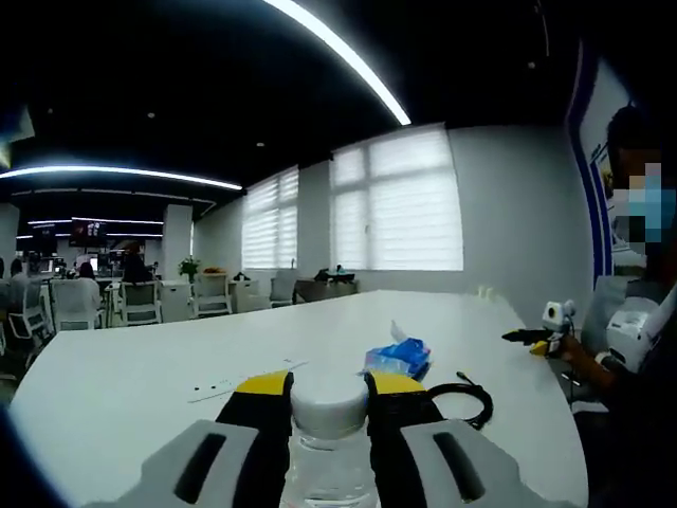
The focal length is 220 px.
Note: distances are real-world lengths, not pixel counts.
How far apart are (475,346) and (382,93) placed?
212.3 cm

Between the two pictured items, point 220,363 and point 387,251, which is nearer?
point 220,363

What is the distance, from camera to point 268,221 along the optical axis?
3.77 meters

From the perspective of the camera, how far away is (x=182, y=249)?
171.47 inches

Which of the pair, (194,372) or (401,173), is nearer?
(194,372)

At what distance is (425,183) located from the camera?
7.305ft

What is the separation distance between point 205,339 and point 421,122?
293.4 cm

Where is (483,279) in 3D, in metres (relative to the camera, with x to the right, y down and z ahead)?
(1.492, 0.116, 1.860)

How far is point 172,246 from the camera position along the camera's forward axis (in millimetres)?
4152

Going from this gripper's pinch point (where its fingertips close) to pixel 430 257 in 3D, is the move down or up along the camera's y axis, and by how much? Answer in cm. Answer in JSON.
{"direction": "up", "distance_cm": 16.2}

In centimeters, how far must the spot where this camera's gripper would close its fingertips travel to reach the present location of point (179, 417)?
31.8

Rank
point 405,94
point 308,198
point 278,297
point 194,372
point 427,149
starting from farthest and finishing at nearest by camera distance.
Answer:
1. point 308,198
2. point 278,297
3. point 427,149
4. point 405,94
5. point 194,372

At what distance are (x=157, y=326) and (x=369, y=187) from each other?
2.60m

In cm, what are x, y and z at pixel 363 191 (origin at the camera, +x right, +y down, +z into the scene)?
(37.5, -96.9, 268.9)

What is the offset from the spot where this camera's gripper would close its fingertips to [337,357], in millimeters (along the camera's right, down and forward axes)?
(14, 175, 415)

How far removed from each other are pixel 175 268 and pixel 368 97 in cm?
494.8

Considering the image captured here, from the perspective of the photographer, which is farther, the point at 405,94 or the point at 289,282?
the point at 289,282

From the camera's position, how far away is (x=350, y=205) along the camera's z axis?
2.79m

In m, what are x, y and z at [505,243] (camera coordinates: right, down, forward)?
(1.687, -0.239, 1.719)

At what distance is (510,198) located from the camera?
165.0 centimetres

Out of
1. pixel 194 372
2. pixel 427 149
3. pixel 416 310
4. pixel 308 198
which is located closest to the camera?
pixel 194 372

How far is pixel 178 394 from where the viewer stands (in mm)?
289

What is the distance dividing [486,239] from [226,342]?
2.28m

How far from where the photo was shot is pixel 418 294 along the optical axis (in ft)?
5.34

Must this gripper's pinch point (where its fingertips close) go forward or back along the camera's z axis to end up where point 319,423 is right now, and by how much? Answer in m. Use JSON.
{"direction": "back", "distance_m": 0.044}

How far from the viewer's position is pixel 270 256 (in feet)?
12.19

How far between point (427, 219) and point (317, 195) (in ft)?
5.22
